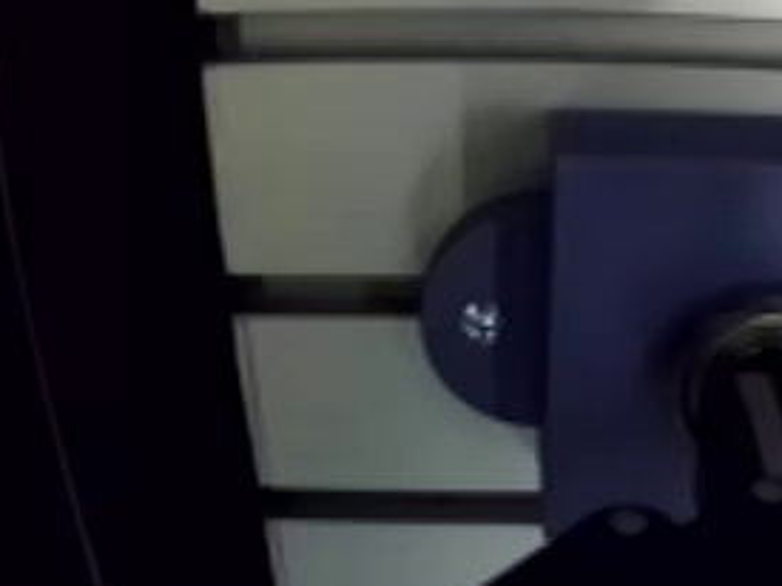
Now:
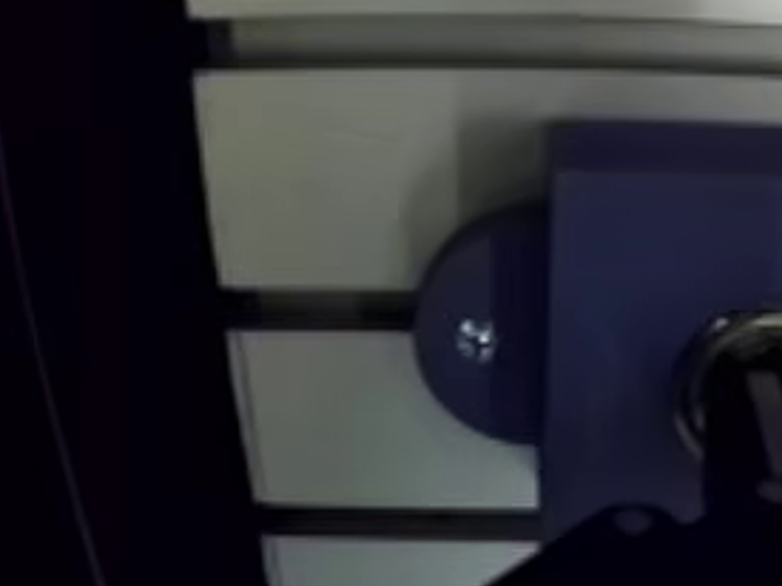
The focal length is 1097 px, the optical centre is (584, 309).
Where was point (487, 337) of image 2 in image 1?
[491, 321]
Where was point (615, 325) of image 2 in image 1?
[611, 307]
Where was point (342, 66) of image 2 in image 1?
[348, 60]
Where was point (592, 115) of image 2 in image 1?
[589, 106]
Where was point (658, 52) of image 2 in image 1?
[651, 46]
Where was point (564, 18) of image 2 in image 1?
[561, 13]
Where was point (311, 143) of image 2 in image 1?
[318, 134]
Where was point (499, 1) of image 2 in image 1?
out of view
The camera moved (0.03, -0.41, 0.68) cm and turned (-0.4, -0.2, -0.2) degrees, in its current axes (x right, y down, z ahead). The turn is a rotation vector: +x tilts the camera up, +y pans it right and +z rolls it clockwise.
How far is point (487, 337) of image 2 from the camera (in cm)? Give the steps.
Same point in image 1: (491, 321)
Lens distortion: small
Without the rotation = (491, 321) rotated by (0.4, 0.2, 0.2) degrees = (495, 313)
Disparity in y = 313 − 337 = -24 px
Pixels from centre = 313 − 309 = 4 px
Depth = (focal length × move down − pixels from centre × move ahead) ÷ disparity = (1097 × (-0.41) − 4 × 0.68) ÷ (-24) = (-449.77 − 2.72) ÷ (-24) = -452.49 ÷ (-24) = 18.9 cm
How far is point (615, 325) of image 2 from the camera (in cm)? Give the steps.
Same point in image 1: (611, 307)
Lens distortion: small
Without the rotation = (611, 307) rotated by (0.4, 0.2, 0.2) degrees = (615, 299)
Disparity in y = 299 − 325 = -26 px
Pixels from centre = 299 − 309 = -10 px
Depth = (focal length × move down − pixels from centre × move ahead) ÷ disparity = (1097 × (-0.41) − (-10) × 0.68) ÷ (-26) = (-449.77 − (-6.8)) ÷ (-26) = -442.97 ÷ (-26) = 17.0 cm
